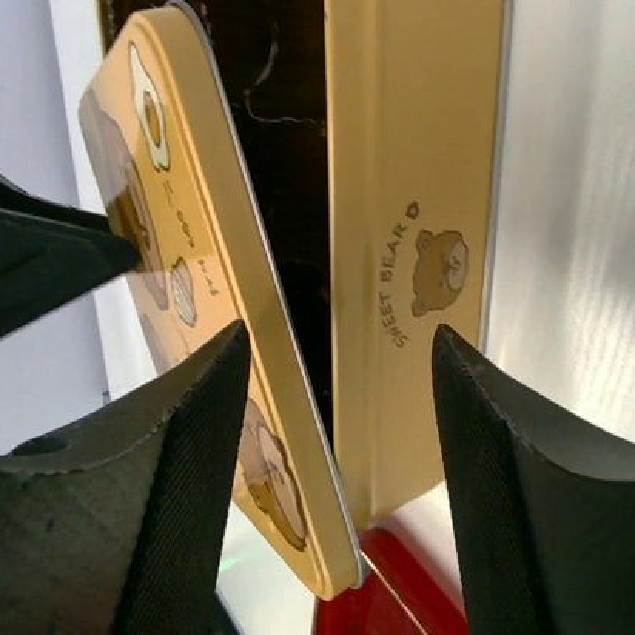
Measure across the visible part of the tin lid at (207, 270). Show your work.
Actual size ≈ 17.6 cm
Opposite edges: (130, 17), (302, 580)
Size in the image = sqrt((302 - 130)^2 + (580 - 17)^2) = 589 px
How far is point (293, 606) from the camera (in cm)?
39.0
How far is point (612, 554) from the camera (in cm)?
5.4
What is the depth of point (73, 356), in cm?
74.6
